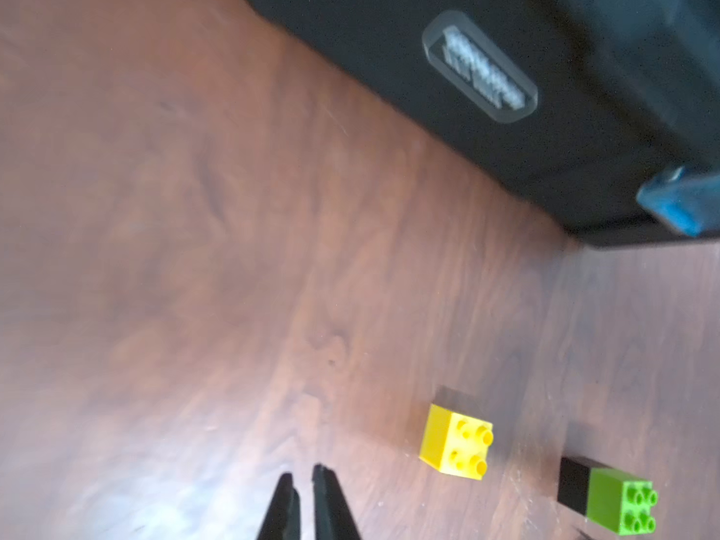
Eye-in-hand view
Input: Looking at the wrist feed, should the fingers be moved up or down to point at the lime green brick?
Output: It's down.
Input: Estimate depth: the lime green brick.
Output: It's roughly 20.7 cm from the lens.
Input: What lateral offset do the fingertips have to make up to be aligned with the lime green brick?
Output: About 19.6 cm to the right, I think.
